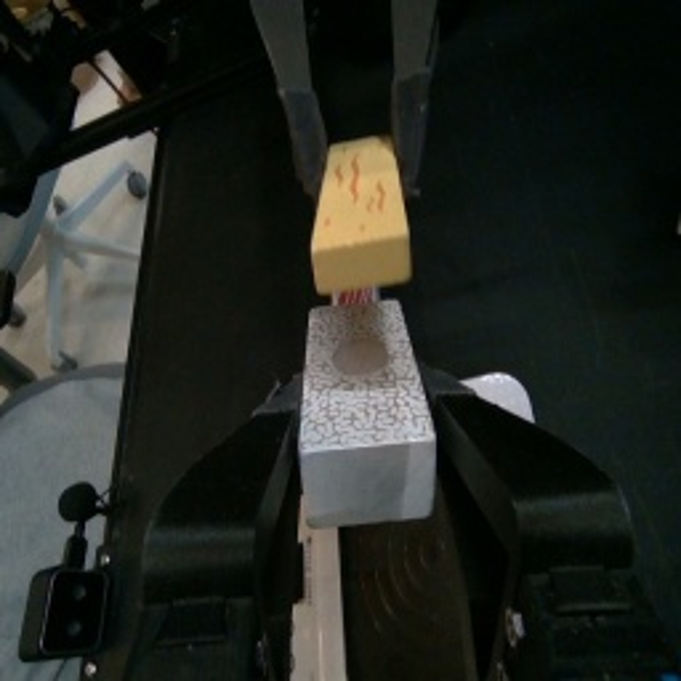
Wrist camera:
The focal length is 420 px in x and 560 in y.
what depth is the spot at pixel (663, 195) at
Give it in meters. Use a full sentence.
The z-distance from the camera to the spot at pixel (663, 195) is 0.336 m.
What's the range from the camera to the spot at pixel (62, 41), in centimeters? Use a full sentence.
The estimated depth of the spot at pixel (62, 41) from the camera is 65.8 cm.
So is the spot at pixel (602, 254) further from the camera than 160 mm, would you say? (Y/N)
Y
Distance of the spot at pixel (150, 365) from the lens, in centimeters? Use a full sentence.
Relative to the camera, the spot at pixel (150, 365) sits at a depth of 44.4 cm.
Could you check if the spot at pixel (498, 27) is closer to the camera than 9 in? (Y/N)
N
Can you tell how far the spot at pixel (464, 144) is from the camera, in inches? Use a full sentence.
The camera is separated from the spot at pixel (464, 144) by 16.4 in.
